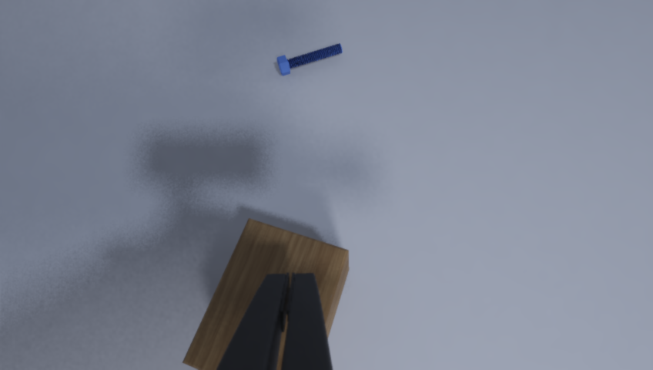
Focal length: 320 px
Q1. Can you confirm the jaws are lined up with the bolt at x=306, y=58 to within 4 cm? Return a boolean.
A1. False

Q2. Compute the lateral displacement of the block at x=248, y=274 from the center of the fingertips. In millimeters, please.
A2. Close to 22 mm to the left.

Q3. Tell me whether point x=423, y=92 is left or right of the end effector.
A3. From what I can see, right.

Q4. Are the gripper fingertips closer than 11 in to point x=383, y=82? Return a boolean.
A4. True

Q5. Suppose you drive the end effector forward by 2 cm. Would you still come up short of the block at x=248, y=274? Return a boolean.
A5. True

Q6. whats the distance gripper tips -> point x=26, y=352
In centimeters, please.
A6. The fingertips are 18 cm from point x=26, y=352.

